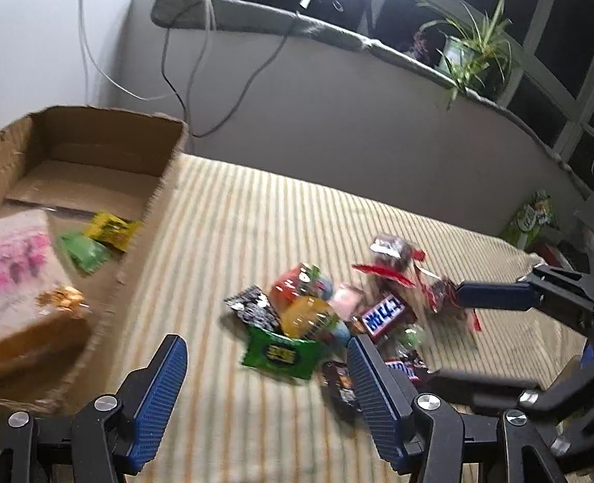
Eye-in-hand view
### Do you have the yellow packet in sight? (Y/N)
Y.

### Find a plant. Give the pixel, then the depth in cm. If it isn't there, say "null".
474,49, 56.2cm

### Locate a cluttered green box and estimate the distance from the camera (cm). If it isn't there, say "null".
null

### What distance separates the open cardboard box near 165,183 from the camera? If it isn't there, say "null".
19.0cm.

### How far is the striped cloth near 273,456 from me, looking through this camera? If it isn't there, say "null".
13.9cm.

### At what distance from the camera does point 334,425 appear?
16.5cm.

